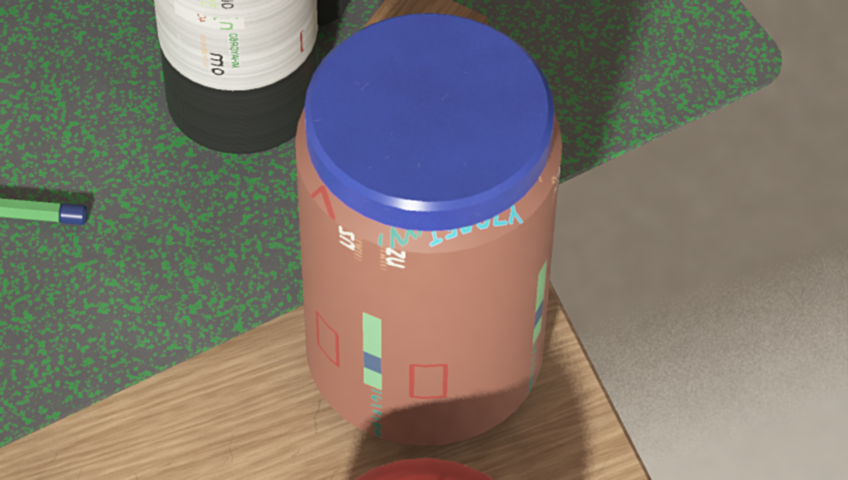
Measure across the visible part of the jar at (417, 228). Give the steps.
Actual size ≈ 8.4 cm
Opposite edges: (300, 235), (554, 222)
Size in pixels = √((554 - 300)² + (235 - 222)²) = 254 px
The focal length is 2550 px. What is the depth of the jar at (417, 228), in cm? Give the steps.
Depth = focal length · actual size / size in pixels = 2550 · 8.4 / 254 = 84.3 cm
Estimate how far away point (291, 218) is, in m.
0.96
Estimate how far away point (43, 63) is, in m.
1.00
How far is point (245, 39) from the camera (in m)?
0.92
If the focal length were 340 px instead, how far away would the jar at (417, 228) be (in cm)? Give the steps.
Depth = focal length · actual size / size in pixels = 340 · 8.4 / 254 = 11.2 cm
